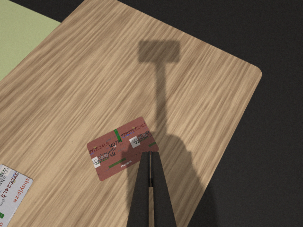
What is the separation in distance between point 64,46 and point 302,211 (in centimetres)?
112.8

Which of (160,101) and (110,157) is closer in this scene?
(110,157)

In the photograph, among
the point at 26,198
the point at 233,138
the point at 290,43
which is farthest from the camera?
the point at 290,43

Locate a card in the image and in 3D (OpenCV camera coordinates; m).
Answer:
(121, 148), at (-0.041, 0.047, 0.204)

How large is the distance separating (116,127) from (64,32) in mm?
201

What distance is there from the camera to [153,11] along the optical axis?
110.1 centimetres

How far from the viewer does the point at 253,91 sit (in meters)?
0.225

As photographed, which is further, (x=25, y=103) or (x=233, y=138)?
(x=233, y=138)

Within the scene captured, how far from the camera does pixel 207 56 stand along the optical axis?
0.245 metres

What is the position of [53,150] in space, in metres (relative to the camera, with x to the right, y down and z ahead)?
(-0.134, 0.050, 0.206)

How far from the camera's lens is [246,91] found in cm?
22.5

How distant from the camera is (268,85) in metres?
0.904

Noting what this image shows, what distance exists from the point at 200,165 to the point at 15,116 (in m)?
0.274

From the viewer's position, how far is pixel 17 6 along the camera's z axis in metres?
0.291

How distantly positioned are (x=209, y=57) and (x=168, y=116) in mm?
121

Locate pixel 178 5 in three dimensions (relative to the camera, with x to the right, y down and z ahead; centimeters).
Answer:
(20.1, -80.1, 111.4)

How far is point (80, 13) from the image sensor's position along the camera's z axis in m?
0.279

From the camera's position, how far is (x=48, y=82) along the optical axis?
0.238m
